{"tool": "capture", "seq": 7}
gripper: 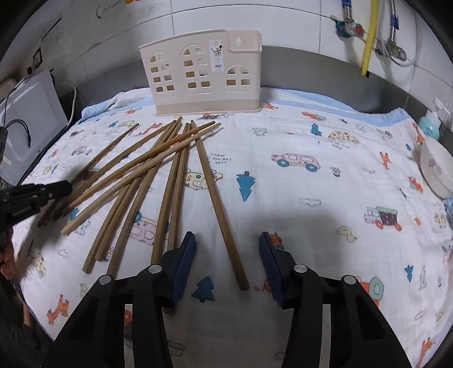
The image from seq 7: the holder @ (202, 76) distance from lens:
8.6 inches.
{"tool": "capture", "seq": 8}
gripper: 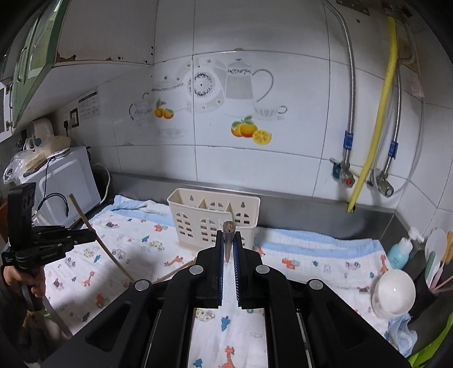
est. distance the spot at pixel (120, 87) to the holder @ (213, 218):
20.0 inches.
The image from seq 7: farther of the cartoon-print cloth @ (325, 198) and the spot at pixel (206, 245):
The cartoon-print cloth @ (325, 198).
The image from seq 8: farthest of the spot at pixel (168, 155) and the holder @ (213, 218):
The spot at pixel (168, 155).
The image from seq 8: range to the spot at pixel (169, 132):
17.9 inches.
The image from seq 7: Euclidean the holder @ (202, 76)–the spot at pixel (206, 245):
9.3 inches.
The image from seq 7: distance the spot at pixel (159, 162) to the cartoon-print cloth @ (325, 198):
7.1 inches.
